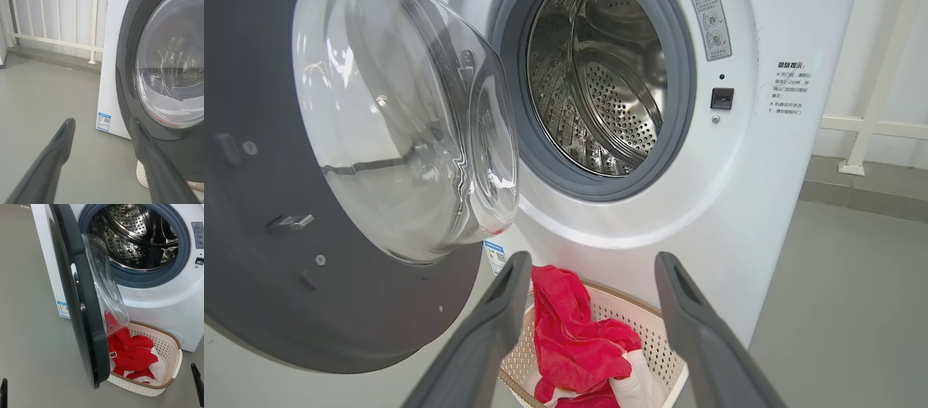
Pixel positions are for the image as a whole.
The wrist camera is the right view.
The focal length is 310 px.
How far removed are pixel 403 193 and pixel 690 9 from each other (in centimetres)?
31.2

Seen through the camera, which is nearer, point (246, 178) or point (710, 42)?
point (246, 178)

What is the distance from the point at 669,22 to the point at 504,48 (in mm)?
250

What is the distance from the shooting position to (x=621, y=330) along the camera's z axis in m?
0.504

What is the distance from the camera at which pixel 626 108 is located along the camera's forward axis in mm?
689

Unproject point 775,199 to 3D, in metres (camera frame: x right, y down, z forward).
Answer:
(0.219, -0.004, 0.316)

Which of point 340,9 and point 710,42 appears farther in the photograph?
point 710,42

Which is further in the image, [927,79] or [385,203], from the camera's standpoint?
[927,79]

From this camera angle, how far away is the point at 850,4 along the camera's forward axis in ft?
0.730

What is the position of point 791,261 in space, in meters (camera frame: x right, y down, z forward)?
(0.535, 0.135, 0.707)

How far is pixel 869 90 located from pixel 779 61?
2.902 feet

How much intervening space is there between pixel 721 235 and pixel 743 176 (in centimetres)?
8.1

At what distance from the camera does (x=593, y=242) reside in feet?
1.705

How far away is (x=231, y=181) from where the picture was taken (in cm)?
15.2

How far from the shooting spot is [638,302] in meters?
0.506

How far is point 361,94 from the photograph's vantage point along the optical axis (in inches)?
8.46

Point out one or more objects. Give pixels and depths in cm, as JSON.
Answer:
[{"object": "basket", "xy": [665, 375], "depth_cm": 47.5}, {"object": "clothes", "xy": [578, 350], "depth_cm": 45.3}]

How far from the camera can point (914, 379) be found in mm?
443
